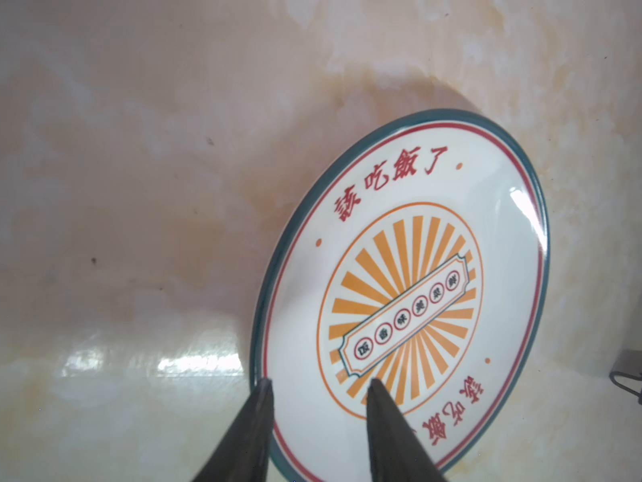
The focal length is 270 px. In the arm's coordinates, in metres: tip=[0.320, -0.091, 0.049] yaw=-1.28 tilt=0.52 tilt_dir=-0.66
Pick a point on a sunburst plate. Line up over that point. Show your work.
Sunburst plate: at (401, 271)
Spot straight below the gripper: (285, 347)
Error right in the image ~ 0.070 m
Error up in the image ~ 0.025 m
Image right, in the arm's axes = (cos(yaw), sin(yaw)) = (cos(-1.28), sin(-1.28)) = (0.287, -0.958)
Image up, in the arm's axes = (-sin(yaw), cos(yaw)) = (0.958, 0.287)
Move = error right * image right + error up * image up = 0.070 * (0.287, -0.958) + 0.025 * (0.958, 0.287) = (0.044, -0.060) m
New position = tip + move = (0.320, -0.091) + (0.044, -0.060) = (0.364, -0.151) m
Length of the move = sqrt(0.044**2 + (-0.060)**2) = 0.074 m
Lined up before the move (within 0.02 m)? 0.074 >= 0.02, so no
